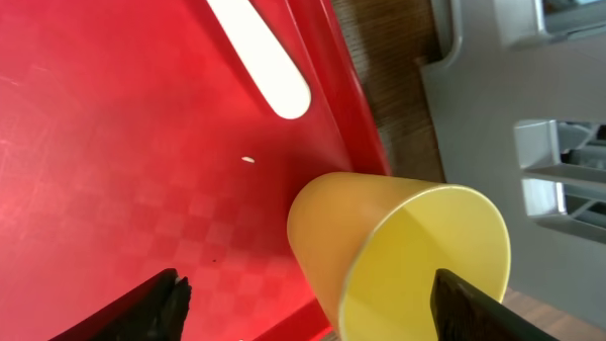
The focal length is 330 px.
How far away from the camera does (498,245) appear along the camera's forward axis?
0.12 metres

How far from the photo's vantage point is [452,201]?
130 millimetres

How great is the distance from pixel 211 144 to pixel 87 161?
0.05m

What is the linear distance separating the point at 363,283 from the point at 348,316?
0.03 meters

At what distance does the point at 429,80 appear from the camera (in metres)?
0.20

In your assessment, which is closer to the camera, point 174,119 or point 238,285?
point 174,119

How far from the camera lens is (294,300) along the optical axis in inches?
7.66

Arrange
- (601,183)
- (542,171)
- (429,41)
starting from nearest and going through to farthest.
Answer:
1. (601,183)
2. (542,171)
3. (429,41)

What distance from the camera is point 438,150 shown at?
0.704 ft

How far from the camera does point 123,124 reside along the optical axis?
0.488 feet

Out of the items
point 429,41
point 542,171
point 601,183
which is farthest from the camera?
point 429,41

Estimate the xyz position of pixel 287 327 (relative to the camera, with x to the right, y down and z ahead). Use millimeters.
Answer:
(-9, 91, 190)

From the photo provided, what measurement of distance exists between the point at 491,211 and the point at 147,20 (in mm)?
163

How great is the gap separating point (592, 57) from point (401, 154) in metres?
0.10

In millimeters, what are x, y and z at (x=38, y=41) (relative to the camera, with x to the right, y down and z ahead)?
(-107, -52, 133)

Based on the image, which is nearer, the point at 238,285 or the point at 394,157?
the point at 238,285

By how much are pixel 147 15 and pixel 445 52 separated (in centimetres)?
16.0

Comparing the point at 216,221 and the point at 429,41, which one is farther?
the point at 429,41

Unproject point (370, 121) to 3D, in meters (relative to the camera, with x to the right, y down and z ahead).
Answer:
(0.036, -0.026, 0.175)

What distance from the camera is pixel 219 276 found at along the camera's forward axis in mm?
177

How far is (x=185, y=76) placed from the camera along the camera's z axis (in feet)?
0.50

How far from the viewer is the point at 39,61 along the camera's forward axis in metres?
0.13

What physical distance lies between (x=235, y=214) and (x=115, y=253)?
59 millimetres
